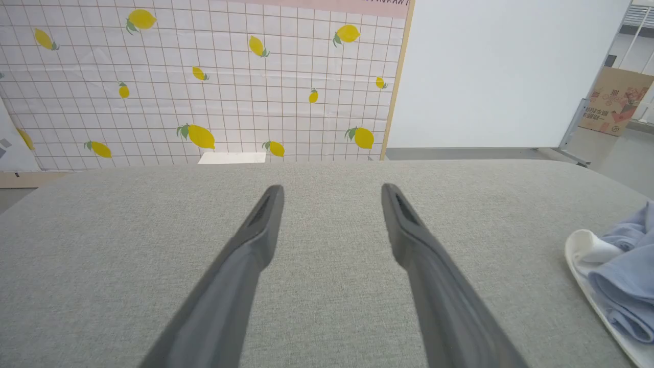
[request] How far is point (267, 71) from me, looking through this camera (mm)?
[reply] Approx. 798 mm.
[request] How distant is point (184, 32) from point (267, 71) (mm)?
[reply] Approx. 251 mm.
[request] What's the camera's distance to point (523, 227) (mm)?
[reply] Approx. 307 mm.
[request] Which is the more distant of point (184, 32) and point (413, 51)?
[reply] Point (413, 51).
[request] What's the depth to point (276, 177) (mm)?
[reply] Approx. 375 mm.
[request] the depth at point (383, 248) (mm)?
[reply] Approx. 259 mm.
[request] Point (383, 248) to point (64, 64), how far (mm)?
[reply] Approx. 1011 mm.
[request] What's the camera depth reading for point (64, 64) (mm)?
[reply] Approx. 686 mm.
